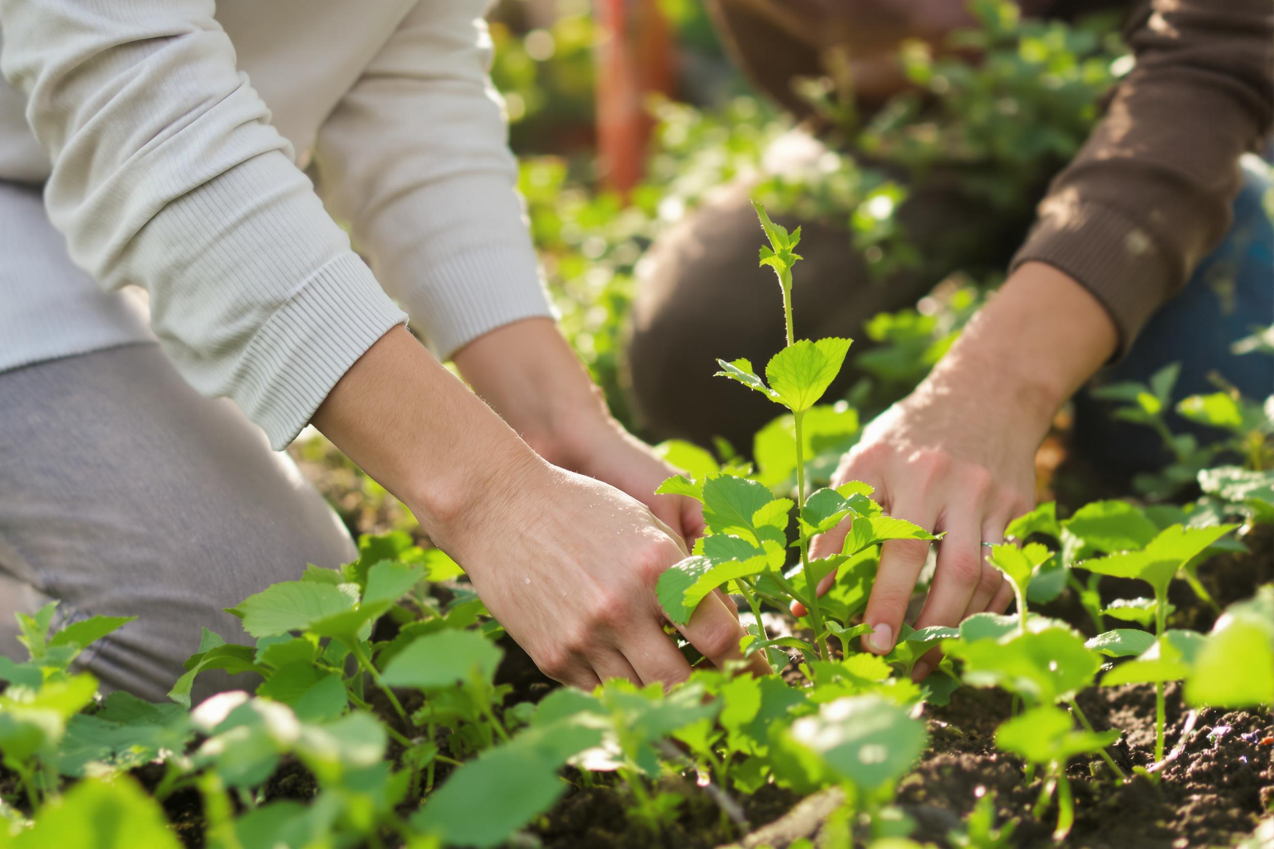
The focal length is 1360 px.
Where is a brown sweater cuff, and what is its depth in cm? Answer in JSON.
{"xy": [1105, 261], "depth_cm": 84.1}
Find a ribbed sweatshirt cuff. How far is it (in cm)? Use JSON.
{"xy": [311, 345], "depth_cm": 65.6}
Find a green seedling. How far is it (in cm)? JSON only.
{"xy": [757, 508], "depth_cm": 59.7}
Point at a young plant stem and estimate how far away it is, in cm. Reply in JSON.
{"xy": [804, 539], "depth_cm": 58.8}
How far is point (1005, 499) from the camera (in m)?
0.718
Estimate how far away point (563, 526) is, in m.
0.613
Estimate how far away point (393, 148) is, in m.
0.902
